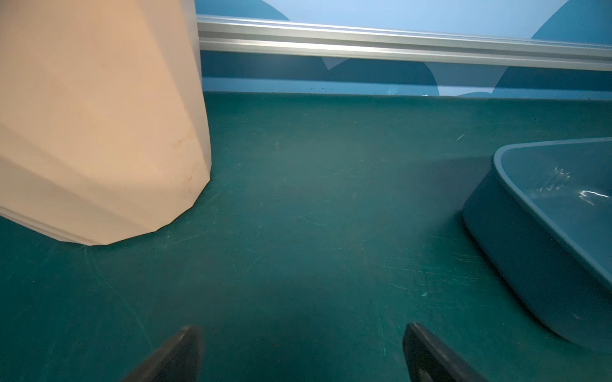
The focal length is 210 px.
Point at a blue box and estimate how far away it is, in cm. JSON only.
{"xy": [530, 258], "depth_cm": 14.9}
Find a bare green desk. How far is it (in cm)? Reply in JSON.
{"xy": [298, 215], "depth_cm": 20.7}
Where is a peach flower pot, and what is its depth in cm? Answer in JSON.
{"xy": [99, 115], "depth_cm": 10.4}
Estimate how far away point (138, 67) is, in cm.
10.7
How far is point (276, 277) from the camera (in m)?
0.169
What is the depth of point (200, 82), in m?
0.154
